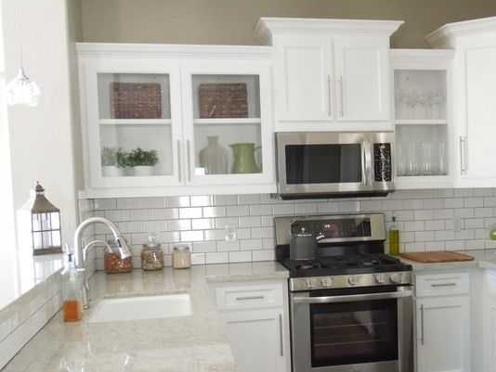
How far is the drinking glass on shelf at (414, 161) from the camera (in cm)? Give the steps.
Edges: (412, 142), (413, 176)
Physical size ≈ 22.4 cm
Size in pixels = √((413 - 412)² + (176 - 142)²) = 34 px
Focal length ≈ 660 px
Depth = focal length · physical size / size in pixels = 660 · 22.4 / 34 = 434.8 cm
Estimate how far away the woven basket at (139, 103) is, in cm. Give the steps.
Edges: (110, 100), (162, 100)
Physical size ≈ 30.9 cm
Size in pixels = 162 - 110 = 52 px
Depth = focal length · physical size / size in pixels = 660 · 30.9 / 52 = 392.2 cm
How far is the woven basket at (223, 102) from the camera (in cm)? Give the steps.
Edges: (197, 100), (248, 100)
Physical size ≈ 30.8 cm
Size in pixels = 248 - 197 = 51 px
Depth = focal length · physical size / size in pixels = 660 · 30.8 / 51 = 398.6 cm
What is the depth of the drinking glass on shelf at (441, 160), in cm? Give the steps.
Edges: (441, 141), (442, 175)
Physical size ≈ 22.7 cm
Size in pixels = √((442 - 441)² + (175 - 141)²) = 34 px
Depth = focal length · physical size / size in pixels = 660 · 22.7 / 34 = 440.6 cm
